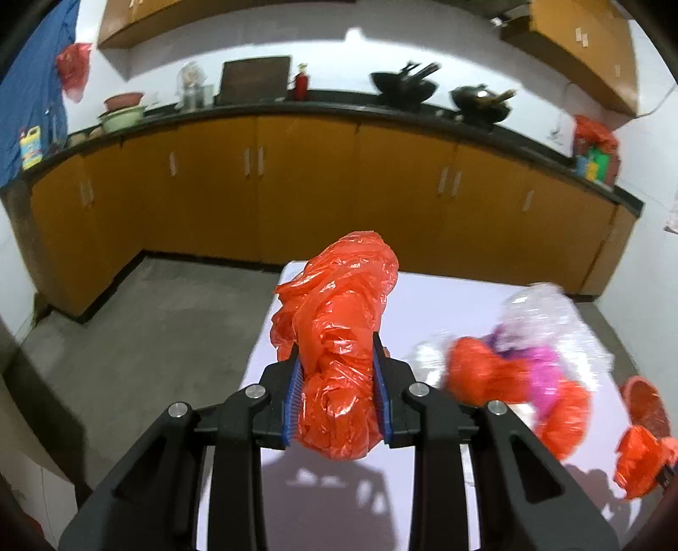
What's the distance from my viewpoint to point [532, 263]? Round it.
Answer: roughly 110 centimeters
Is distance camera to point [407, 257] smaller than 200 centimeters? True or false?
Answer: true
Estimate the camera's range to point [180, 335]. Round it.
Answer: roughly 90 centimeters
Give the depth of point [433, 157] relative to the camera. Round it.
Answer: roughly 87 centimeters
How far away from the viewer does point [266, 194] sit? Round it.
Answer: roughly 101 centimeters
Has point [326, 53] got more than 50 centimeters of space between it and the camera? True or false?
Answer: true
